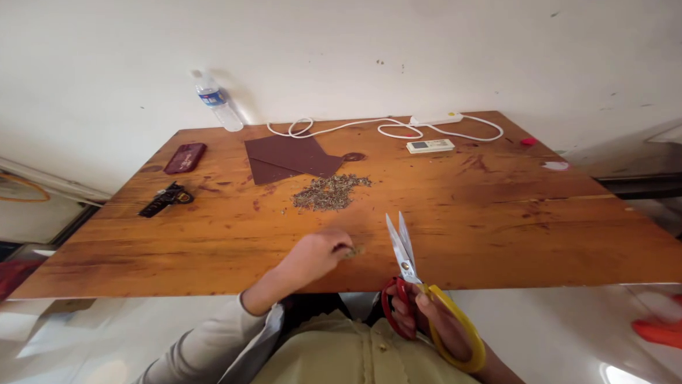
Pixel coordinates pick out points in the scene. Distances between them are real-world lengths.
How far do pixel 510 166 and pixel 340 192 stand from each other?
1.461ft

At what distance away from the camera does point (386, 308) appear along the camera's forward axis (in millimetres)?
290

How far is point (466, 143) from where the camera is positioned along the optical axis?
531mm

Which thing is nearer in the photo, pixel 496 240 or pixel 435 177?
pixel 496 240

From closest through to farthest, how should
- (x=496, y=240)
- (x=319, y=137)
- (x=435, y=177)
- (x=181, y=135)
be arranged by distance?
1. (x=496, y=240)
2. (x=435, y=177)
3. (x=319, y=137)
4. (x=181, y=135)

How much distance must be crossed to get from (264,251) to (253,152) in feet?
1.251

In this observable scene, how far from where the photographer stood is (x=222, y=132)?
65.0cm

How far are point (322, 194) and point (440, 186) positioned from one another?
0.932 feet

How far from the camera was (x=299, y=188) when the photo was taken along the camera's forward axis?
0.454m

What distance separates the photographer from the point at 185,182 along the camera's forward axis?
49.1 cm

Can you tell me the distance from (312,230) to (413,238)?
203 millimetres

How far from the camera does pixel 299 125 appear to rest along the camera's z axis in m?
0.634

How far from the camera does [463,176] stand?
454 mm

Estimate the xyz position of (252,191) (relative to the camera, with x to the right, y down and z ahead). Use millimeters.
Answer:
(-226, -2, 458)

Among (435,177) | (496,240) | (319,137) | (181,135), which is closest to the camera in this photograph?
(496,240)

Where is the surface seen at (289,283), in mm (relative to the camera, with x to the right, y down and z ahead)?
(-64, 147, 222)

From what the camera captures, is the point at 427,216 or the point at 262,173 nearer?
the point at 427,216

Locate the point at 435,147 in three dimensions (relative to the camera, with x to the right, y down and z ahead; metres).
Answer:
(0.262, -0.166, 0.509)

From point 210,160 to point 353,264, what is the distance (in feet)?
1.850

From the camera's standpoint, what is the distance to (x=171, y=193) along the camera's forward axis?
446 mm

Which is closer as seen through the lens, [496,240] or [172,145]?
[496,240]

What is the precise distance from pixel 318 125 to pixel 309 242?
1.816ft

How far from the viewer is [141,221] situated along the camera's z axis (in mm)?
409
